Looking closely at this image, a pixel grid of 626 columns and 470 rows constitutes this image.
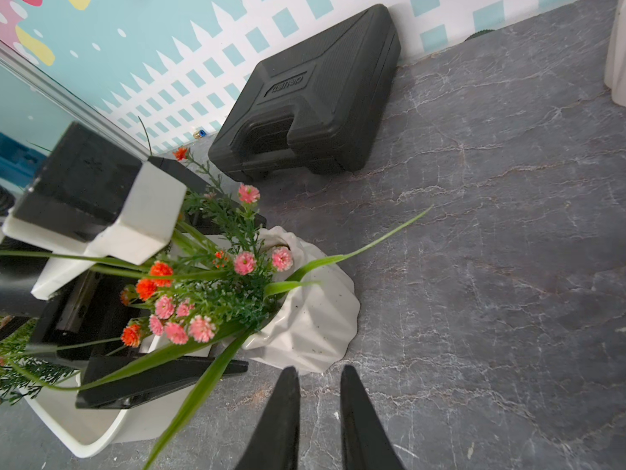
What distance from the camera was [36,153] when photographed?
108 mm

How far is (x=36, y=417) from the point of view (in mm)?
482

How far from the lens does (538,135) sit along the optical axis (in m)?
0.21

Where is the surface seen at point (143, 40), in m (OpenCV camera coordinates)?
(-0.309, -0.331, 0.518)

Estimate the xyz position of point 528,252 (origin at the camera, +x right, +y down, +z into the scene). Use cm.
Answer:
(14.1, 1.0, 18.2)

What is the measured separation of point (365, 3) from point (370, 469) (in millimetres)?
431

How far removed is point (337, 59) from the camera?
1.022 feet

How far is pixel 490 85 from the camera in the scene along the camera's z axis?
25.7cm

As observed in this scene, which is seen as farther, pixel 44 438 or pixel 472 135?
pixel 44 438

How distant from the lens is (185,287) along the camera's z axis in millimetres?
128

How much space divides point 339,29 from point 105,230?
1.139 ft

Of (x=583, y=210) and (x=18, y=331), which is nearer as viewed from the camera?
(x=583, y=210)

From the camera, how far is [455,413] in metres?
0.17

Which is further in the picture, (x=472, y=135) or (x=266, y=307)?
(x=472, y=135)

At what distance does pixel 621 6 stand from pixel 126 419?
1.387ft

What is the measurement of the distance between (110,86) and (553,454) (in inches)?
35.30

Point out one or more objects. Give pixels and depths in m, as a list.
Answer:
- white ribbed pot [307, 316]: 0.179 m
- black hard case [307, 100]: 0.309 m

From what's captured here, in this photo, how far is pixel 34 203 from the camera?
0.338 feet
